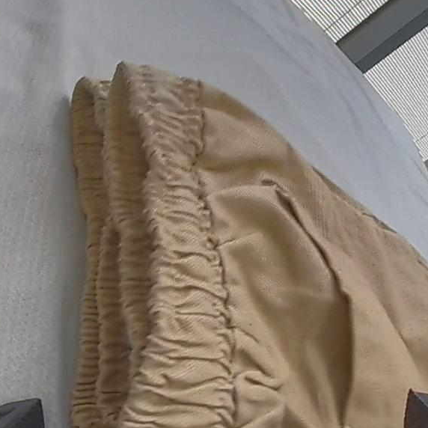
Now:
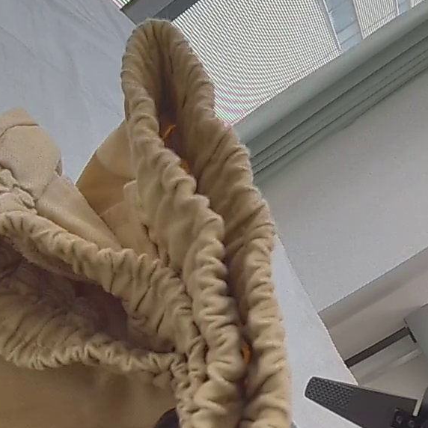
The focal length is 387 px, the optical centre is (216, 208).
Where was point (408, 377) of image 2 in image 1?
out of view
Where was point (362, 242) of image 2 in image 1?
out of view
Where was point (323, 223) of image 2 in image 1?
out of view
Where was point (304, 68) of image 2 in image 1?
out of view
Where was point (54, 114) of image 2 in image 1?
[360, 155]
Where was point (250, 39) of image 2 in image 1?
out of view
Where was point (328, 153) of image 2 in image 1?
out of view
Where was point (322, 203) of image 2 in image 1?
out of view
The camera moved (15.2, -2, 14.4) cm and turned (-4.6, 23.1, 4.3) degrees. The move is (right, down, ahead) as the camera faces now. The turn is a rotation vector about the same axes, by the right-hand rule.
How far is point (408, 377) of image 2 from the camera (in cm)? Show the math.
Match in image 1: out of view, so can't triangulate
Depth by eye ≈ 211.5 cm
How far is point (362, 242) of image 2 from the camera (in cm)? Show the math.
Match in image 1: out of view, so can't triangulate
Depth by eye ≈ 182.2 cm
